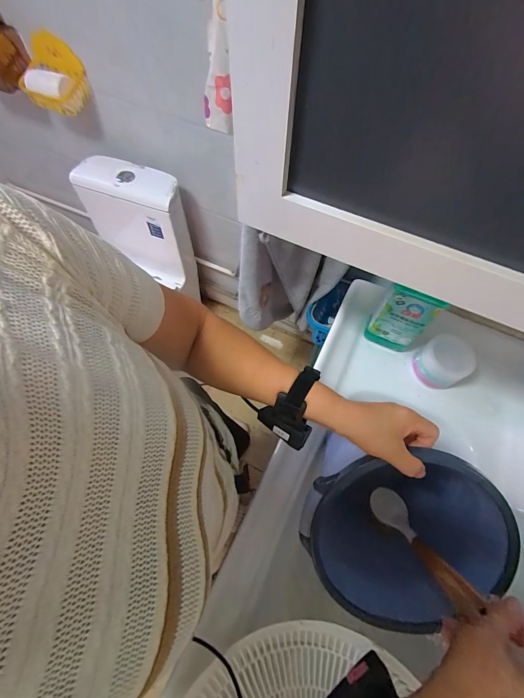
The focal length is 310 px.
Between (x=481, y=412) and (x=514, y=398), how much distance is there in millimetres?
66

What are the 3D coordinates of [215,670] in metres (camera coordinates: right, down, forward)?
(-0.062, 0.435, 0.418)

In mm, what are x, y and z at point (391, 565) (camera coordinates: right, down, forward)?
(189, 316, 452)

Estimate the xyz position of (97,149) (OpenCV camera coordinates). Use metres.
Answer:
(-0.522, -0.635, 0.986)

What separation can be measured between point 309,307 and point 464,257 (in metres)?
0.72

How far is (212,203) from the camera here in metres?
1.07

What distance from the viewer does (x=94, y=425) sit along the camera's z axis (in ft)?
0.60

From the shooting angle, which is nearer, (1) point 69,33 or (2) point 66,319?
(2) point 66,319

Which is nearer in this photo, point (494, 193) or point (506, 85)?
point (506, 85)

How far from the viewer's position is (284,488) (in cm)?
54.9

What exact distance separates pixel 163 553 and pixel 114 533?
0.119 ft

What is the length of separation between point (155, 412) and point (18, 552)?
96 mm

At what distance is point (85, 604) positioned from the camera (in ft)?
0.53

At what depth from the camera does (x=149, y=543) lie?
195mm

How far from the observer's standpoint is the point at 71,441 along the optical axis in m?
0.17

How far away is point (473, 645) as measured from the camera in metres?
0.28

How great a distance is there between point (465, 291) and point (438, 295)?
27mm

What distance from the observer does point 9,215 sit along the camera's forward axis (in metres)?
0.19

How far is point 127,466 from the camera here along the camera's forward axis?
19.6cm

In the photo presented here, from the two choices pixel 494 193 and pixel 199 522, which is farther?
pixel 494 193

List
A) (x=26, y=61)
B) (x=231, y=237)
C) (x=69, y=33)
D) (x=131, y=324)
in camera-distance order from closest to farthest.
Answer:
1. (x=131, y=324)
2. (x=69, y=33)
3. (x=26, y=61)
4. (x=231, y=237)

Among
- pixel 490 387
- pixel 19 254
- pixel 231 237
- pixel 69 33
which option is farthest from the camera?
pixel 231 237

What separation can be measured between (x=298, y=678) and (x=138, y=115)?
1.26m
